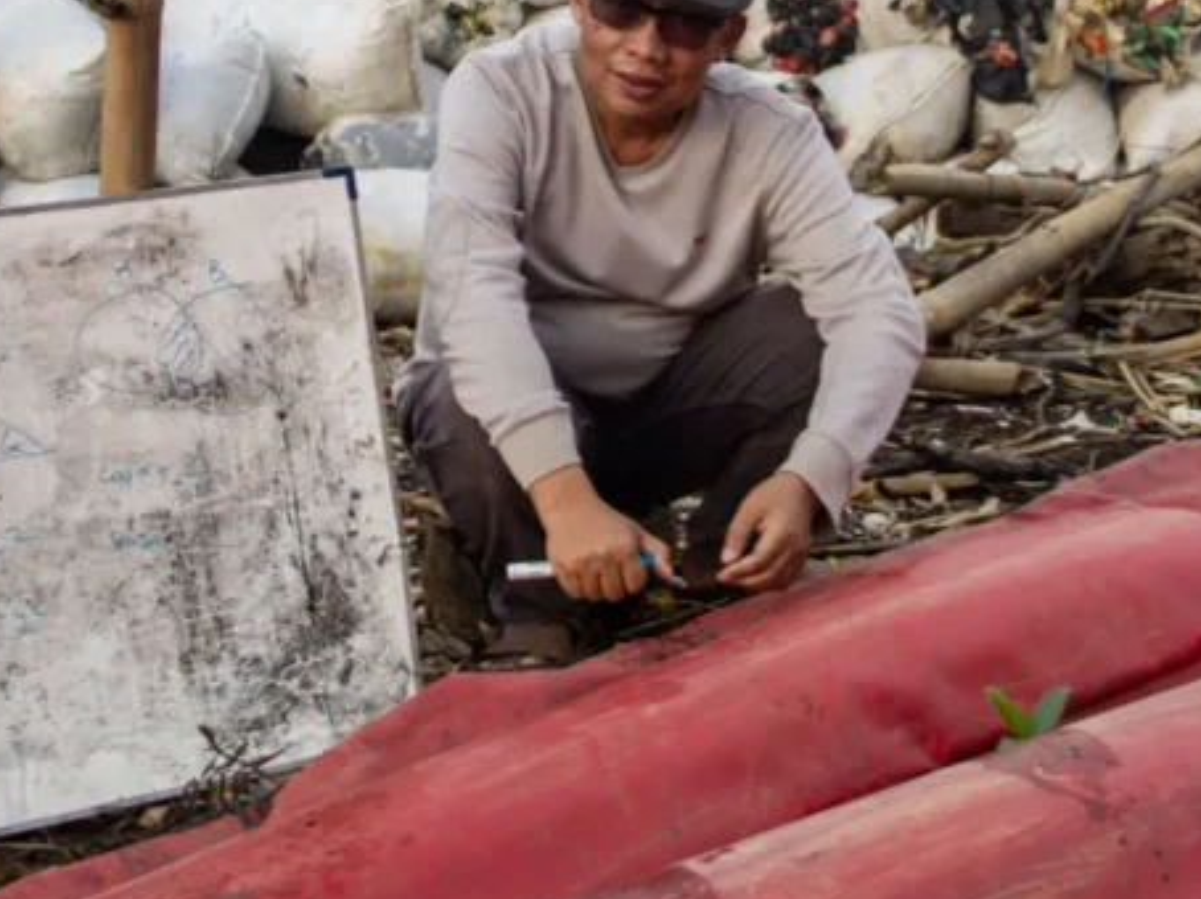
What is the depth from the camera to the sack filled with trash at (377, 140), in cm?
406.6
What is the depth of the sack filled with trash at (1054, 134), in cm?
445.3
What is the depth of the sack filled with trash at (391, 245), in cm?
372.3
